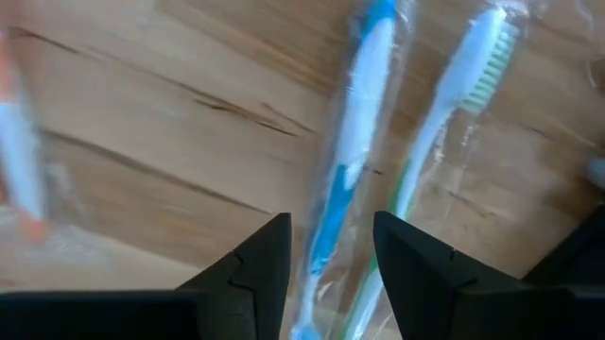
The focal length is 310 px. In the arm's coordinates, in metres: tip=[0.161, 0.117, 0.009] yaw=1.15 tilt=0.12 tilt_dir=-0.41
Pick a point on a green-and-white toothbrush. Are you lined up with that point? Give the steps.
Green-and-white toothbrush: pixel (453, 104)
Going straight down, the gripper lands at: (335, 205)
Gap right in the picture ≈ 0.039 m
Gap up in the picture ≈ 0.038 m
Picture right, in the arm's axes = (cos(yaw), sin(yaw)) = (cos(1.15), sin(1.15)) = (0.408, 0.913)
Picture up, in the arm's axes = (-sin(yaw), cos(yaw)) = (-0.913, 0.408)
Move = gap right · picture right + gap up · picture up = 0.039 · (0.408, 0.913) + 0.038 · (-0.913, 0.408) = (-0.019, 0.051) m
Goal = tip + move = (0.161, 0.117) + (-0.019, 0.051) = (0.142, 0.168) m
Distance to move = √((-0.019)² + 0.051²) = 0.054 m
Lined up (within 0.02 m)? 0.054 ≥ 0.02, so no
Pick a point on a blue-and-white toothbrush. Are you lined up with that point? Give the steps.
Blue-and-white toothbrush: pixel (352, 142)
Going straight down, the gripper lands at: (335, 205)
Gap right in the picture ≈ 0.005 m
Gap up in the picture ≈ 0.026 m
Picture right, in the arm's axes = (cos(yaw), sin(yaw)) = (cos(1.15), sin(1.15)) = (0.408, 0.913)
Picture up, in the arm's axes = (-sin(yaw), cos(yaw)) = (-0.913, 0.408)
Move = gap right · picture right + gap up · picture up = 0.005 · (0.408, 0.913) + 0.026 · (-0.913, 0.408) = (-0.022, 0.015) m
Goal = tip + move = (0.161, 0.117) + (-0.022, 0.015) = (0.139, 0.132) m
Distance to move = √((-0.022)² + 0.015²) = 0.027 m
Lined up (within 0.02 m)? 0.027 ≥ 0.02, so no
